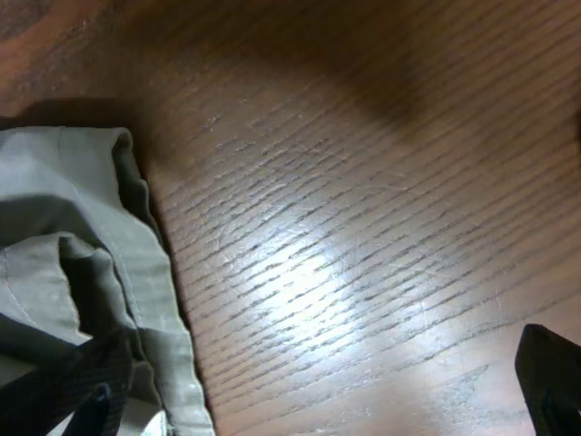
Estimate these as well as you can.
Estimate how far from the lens the surface at x=150, y=126 is. Roughly is fine. Use a full sentence.
The picture puts the surface at x=150, y=126 at a depth of 0.13 m.

how far is the surface at x=212, y=110 from the surface at x=246, y=411 in real life
Roughly is fine. Use a full sentence.
The distance of the surface at x=246, y=411 from the surface at x=212, y=110 is about 0.13 m.

Estimate the camera's range to the surface at x=218, y=213. Roughly is fine. Use a full sentence.
From the lens, the surface at x=218, y=213 is about 0.14 m away.

Find the distance between the surface at x=212, y=110 and the camera. Roughly is fine. Use a full sentence.
The surface at x=212, y=110 appears at a camera distance of 0.13 m.

